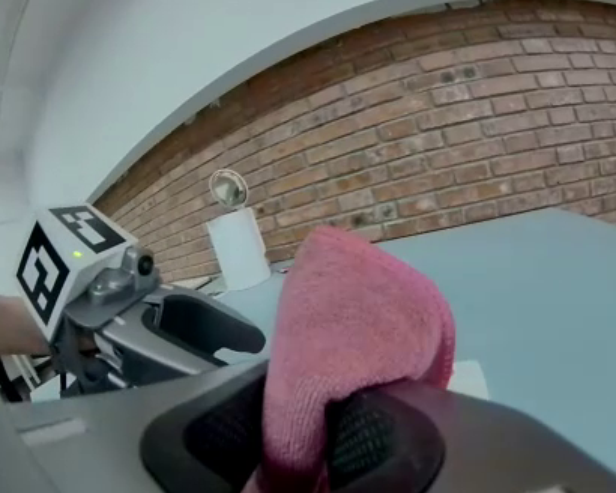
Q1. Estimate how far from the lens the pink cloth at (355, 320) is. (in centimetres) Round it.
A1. about 9 cm

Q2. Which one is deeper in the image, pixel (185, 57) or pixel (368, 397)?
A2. pixel (185, 57)

